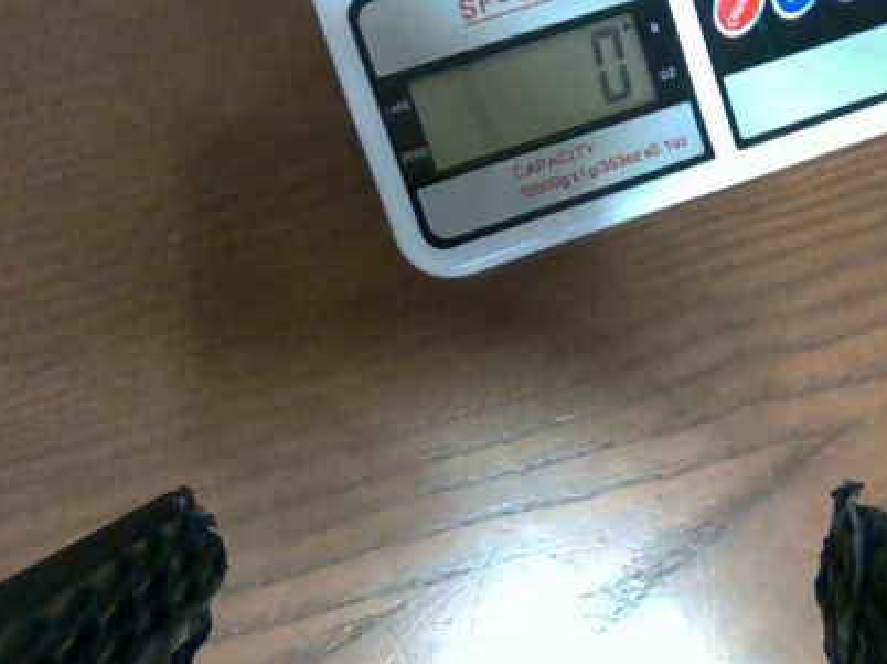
(1) With respect to the scale near (616, 49), what is the relative position of the display near (568, 80) along the camera's left/right, up/down and forward/back axes?
Solution: Left: 11 millimeters, down: 7 millimeters, back: 1 millimeter
(2) Is the display narrow enough to fit in a gripper that opens to 8.7 millimeters?
1) Yes
2) No
Solution: 2
